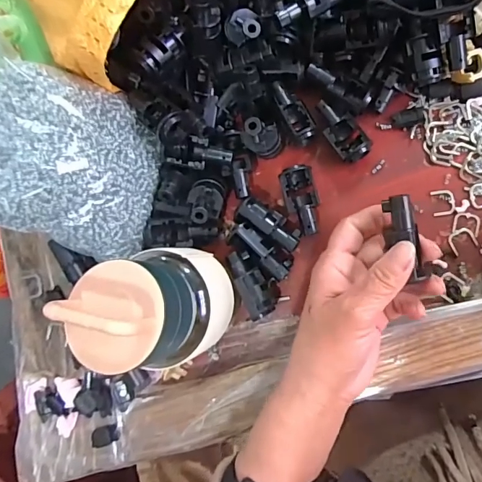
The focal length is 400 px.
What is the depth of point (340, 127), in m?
0.305
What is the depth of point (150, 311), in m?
0.220
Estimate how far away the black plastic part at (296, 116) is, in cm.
31.9
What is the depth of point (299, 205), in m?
0.307
